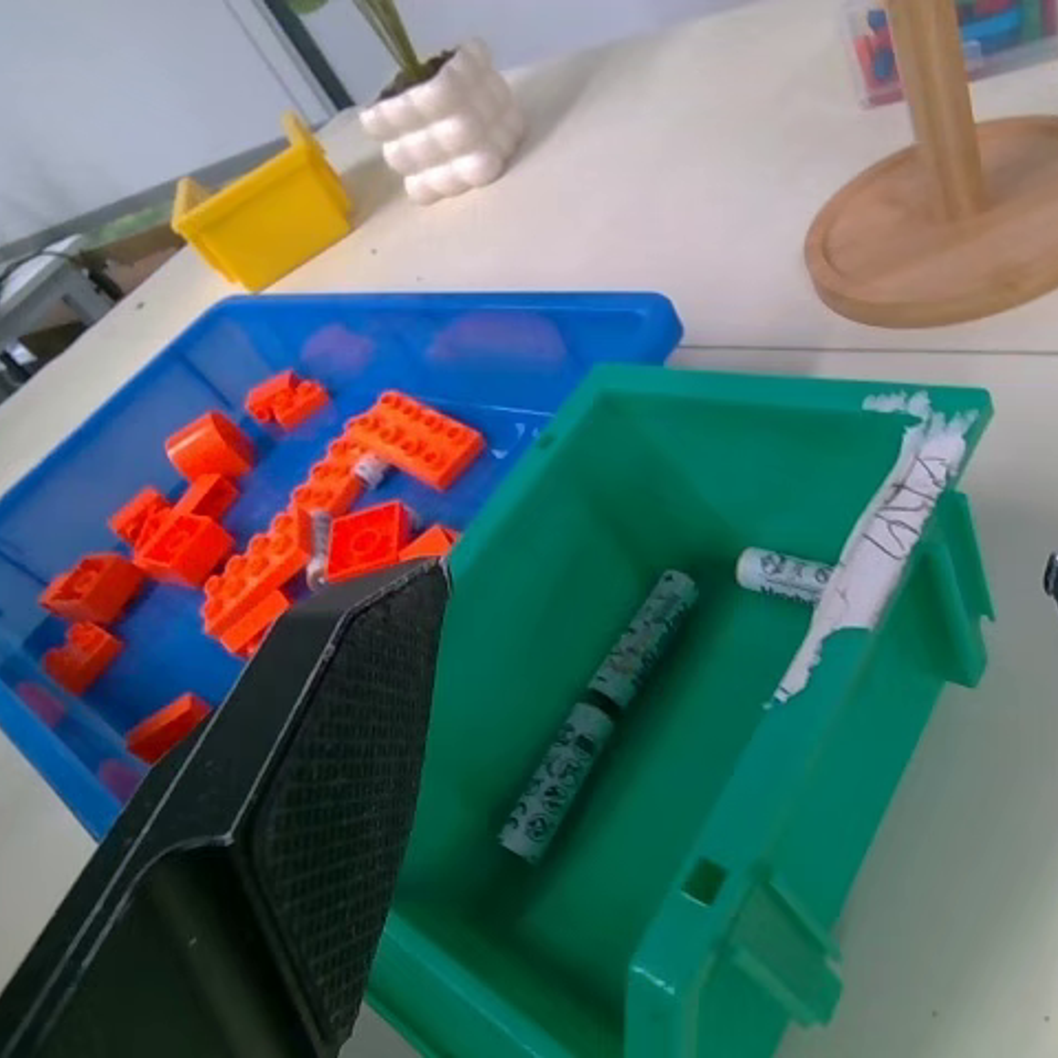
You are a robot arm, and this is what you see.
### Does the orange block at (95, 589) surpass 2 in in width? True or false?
false

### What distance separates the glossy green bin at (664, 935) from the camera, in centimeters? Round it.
14 cm.

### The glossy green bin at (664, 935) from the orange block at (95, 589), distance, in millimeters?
382 mm

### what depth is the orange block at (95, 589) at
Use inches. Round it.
16 in from the camera.

